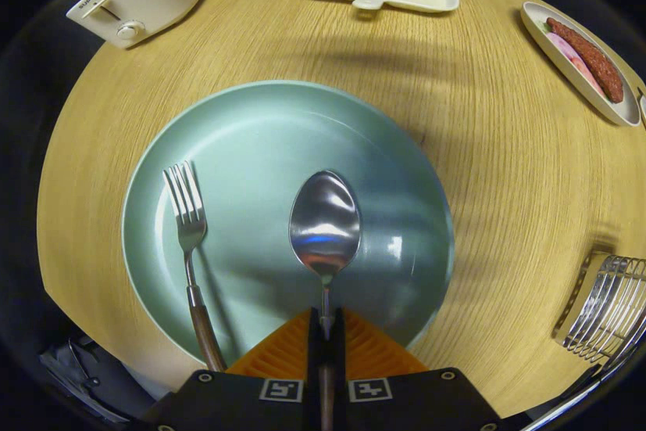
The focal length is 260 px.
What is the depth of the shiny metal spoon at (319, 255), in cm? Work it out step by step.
True size ≈ 3.5 cm
Opposite edges: (296, 255), (355, 255)
Size in the image = 355 − 296 = 59 px
Distance from the camera = focal length × true size / size in the image = 260 × 3.5 / 59 = 15.4 cm
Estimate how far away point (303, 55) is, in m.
0.18
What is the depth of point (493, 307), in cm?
15.0
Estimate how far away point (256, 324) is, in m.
0.16
